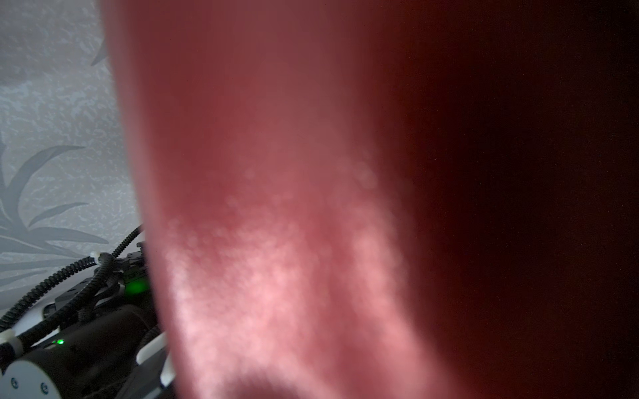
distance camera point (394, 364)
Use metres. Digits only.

0.067

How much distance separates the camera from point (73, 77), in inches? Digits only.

17.2

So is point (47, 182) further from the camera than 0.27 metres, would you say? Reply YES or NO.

YES.

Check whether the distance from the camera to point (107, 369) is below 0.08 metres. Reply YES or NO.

NO.

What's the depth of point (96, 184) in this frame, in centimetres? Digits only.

52.2

